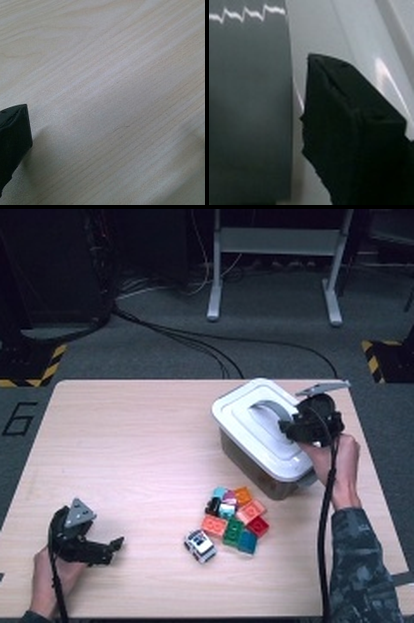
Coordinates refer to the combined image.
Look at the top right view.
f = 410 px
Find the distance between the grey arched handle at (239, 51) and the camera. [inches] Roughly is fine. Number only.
4
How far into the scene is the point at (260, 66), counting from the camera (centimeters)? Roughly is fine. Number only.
10
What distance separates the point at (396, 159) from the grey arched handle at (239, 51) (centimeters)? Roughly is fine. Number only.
5
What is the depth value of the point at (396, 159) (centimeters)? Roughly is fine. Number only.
8
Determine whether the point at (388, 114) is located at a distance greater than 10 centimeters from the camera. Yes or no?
No
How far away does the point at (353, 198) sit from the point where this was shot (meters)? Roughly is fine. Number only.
0.08
